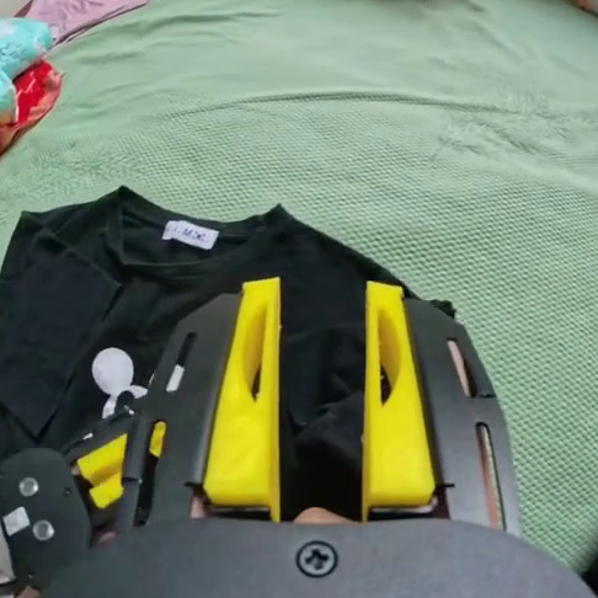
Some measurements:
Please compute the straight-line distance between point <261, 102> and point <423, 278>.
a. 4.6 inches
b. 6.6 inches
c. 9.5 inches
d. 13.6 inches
d. 13.6 inches
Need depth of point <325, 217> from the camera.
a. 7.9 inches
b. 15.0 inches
b. 15.0 inches
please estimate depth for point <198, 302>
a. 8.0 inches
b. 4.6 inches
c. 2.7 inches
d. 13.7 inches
d. 13.7 inches
